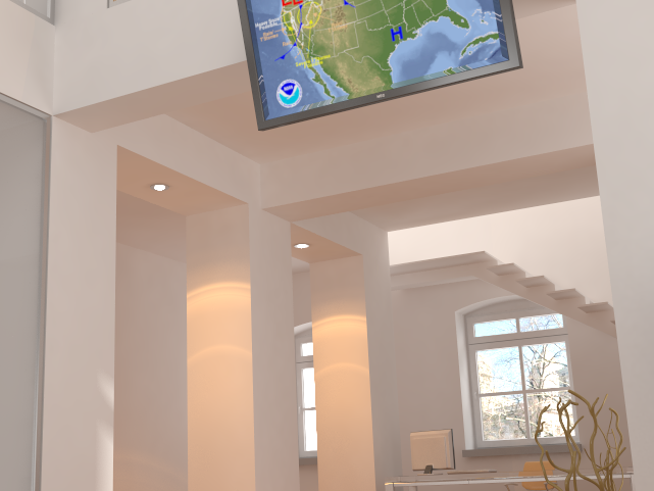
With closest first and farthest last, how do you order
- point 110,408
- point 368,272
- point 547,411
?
point 110,408
point 368,272
point 547,411

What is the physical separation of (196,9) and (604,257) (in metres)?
6.49

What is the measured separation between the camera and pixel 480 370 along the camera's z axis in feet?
41.7

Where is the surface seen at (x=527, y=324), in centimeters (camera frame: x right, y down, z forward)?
(278, 109, 1254)

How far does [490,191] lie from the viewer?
346 inches

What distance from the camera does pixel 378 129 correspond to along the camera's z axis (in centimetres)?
708

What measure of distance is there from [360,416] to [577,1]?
226 inches

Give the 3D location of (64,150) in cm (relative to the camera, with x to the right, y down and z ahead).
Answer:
(-162, -59, 557)

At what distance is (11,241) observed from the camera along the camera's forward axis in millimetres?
5092

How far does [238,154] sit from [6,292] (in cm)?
284

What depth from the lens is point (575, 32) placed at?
5645 millimetres

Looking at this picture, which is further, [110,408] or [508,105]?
[508,105]

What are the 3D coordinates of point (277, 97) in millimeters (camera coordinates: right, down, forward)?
(-257, -761, 4654)

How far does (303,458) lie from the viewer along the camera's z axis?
1129 centimetres

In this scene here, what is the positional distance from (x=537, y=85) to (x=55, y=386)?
381 centimetres

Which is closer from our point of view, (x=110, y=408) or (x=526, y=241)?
(x=110, y=408)

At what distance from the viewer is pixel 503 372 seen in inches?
495

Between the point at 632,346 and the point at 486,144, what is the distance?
10.9ft

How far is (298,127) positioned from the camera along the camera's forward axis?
6957mm

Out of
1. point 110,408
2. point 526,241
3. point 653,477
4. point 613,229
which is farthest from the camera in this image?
point 526,241

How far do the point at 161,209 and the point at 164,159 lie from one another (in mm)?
2454

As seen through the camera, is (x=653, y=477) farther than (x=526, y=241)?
No

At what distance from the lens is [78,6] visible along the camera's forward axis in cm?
561
